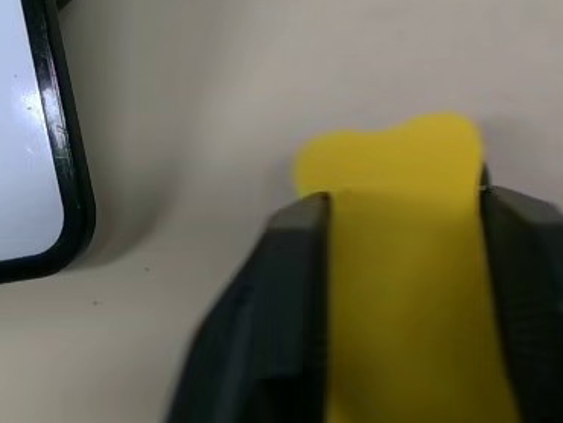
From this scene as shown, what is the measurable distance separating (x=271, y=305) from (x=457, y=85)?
0.071m

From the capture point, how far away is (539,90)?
11.4cm

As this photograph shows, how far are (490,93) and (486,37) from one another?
0.014 metres

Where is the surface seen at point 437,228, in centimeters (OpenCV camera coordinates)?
(2.6, 0.3, 9.7)

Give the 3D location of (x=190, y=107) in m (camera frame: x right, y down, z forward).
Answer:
(-0.021, -0.024, 0.140)

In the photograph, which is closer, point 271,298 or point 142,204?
point 271,298

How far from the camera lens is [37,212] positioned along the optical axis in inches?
5.10

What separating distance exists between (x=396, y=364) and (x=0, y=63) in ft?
0.332

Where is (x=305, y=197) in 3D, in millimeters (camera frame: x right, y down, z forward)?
(4, -3, 107)

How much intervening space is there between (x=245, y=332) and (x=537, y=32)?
0.091 metres

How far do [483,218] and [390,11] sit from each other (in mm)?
58

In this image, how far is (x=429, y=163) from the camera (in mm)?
101

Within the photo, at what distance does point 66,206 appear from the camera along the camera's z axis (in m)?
0.128

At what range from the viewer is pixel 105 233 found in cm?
14.1

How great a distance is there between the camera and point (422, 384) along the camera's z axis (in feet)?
0.287

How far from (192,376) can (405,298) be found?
0.128 ft

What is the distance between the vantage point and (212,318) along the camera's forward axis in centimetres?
7.2

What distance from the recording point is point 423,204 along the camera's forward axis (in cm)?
9.9

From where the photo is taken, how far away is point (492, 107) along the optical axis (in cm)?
11.5

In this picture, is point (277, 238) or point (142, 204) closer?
point (277, 238)
